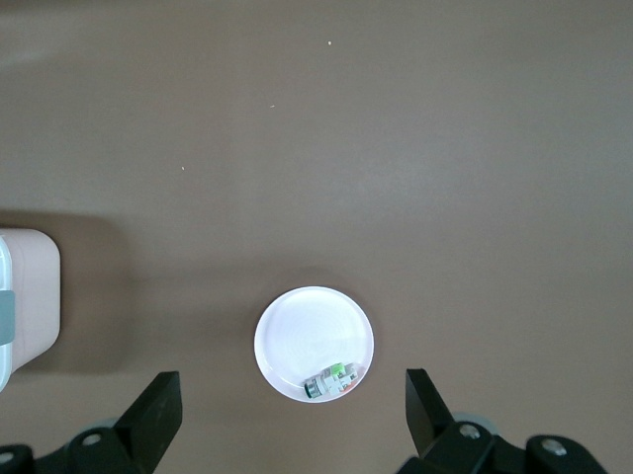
Depth of point (493,36) from the viewer? (in inches)
Answer:
approximately 22.6 inches
Has point (268,32) got more than 40 inches of space between it and the camera?
Answer:
no
How far is point (268,32) away from point (493,36)? (in inches)
Answer:
approximately 13.4 inches
Give me the depth of point (569,419). (in inches)
Answer:
approximately 24.1 inches
Range to point (108,115)? (in inches)
Answer:
approximately 23.0 inches
How far is point (570,43) from me, looking through this camera? (in inches)
Answer:
approximately 22.6 inches
How far is point (376,147) to point (608,175)? (in inches)
Answer:
approximately 14.3 inches
